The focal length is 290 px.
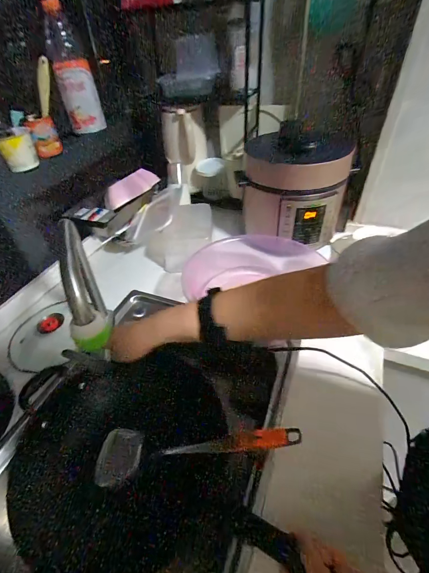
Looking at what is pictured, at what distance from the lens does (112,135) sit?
35.18 inches

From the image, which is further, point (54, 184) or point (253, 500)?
point (54, 184)

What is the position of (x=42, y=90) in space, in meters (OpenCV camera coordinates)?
(-0.409, -0.464, 0.658)

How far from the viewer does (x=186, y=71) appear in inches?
29.06

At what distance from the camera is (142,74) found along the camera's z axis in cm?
77.5

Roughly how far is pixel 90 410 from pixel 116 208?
0.571 meters

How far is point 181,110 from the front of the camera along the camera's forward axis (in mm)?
851

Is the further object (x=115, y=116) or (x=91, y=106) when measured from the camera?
(x=115, y=116)

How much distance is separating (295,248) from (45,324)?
2.010ft

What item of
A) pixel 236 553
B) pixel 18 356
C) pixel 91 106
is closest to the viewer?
pixel 236 553

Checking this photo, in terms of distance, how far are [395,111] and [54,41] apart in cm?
80.3

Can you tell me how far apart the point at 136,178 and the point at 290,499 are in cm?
87.3

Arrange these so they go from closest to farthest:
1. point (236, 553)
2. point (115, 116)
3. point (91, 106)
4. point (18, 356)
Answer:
1. point (236, 553)
2. point (18, 356)
3. point (91, 106)
4. point (115, 116)

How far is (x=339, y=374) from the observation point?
549 mm

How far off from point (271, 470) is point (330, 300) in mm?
338

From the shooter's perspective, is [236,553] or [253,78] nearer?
[236,553]

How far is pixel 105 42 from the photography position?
28.43 inches

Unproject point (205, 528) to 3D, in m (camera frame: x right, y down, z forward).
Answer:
(-0.014, 0.352, 0.425)

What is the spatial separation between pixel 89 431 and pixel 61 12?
2.947ft

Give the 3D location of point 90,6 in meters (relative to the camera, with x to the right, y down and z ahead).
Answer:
(-0.277, -0.624, 0.623)

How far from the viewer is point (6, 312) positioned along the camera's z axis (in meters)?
0.659

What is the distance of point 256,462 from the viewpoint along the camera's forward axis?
489 mm

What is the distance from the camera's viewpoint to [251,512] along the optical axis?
439 millimetres
